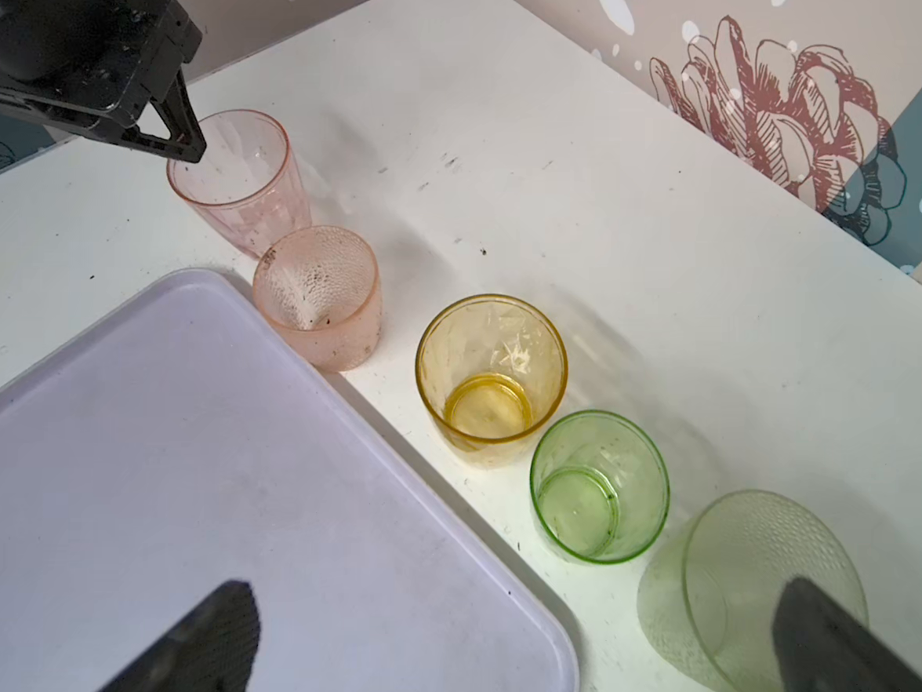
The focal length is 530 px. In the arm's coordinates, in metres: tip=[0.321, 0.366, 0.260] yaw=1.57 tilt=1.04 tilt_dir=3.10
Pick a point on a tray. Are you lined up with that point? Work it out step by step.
Tray: at (94, 493)
Spot straight below the gripper: (486, 648)
Error right in the image ≈ -0.241 m
Error up in the image ≈ 0.077 m
Image right, in the arm's axes = (cos(yaw), sin(yaw)) = (cos(1.57), sin(1.57)) = (0.001, 1.000)
Image up, in the arm's axes = (-sin(yaw), cos(yaw)) = (-1.000, 0.001)
Move = error right × image right + error up × image up = -0.241 × (0.001, 1.000) + 0.077 × (-1.000, 0.001) = (-0.077, -0.241) m
Goal = tip + move = (0.321, 0.366) + (-0.077, -0.241) = (0.244, 0.125) m
Distance to move = √((-0.077)² + (-0.241)²) = 0.253 m
Lined up (within 0.02 m)? 0.253 ≥ 0.02, so no
